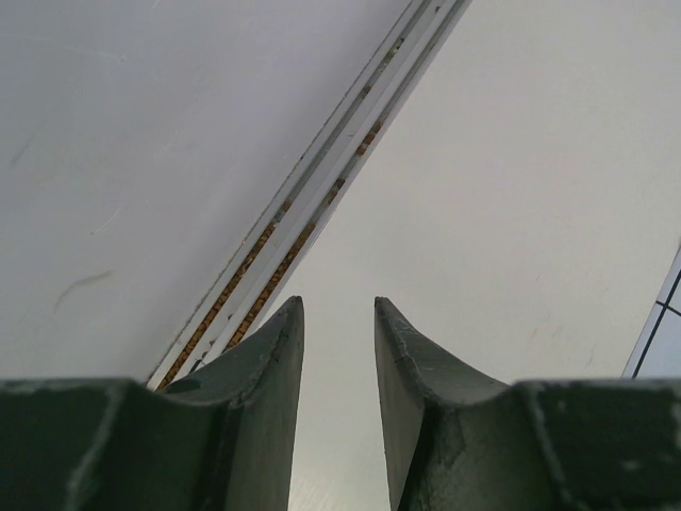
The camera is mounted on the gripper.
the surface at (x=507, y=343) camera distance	33.9 centimetres
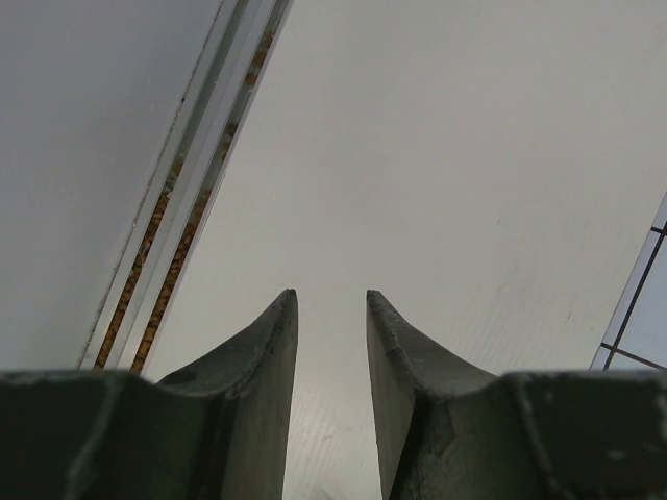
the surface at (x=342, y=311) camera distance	26.9 centimetres
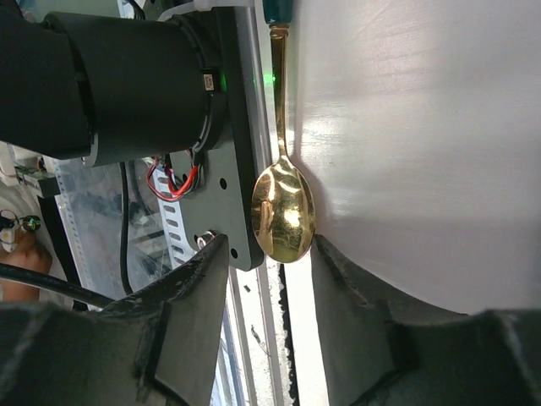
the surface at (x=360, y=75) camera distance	11.5 centimetres
